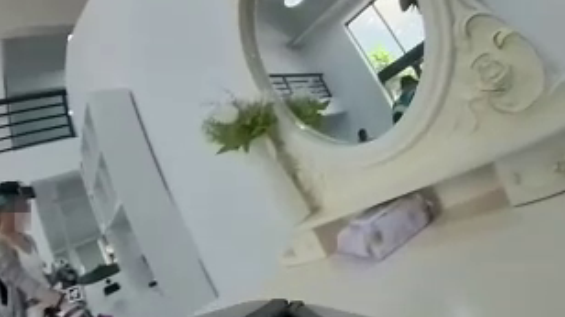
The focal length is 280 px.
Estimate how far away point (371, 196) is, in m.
0.489
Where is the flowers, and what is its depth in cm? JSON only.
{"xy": [244, 127], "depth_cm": 63.3}
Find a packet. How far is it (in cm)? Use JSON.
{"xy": [386, 229], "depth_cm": 42.7}
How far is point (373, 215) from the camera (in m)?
0.458
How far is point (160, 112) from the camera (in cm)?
122.4
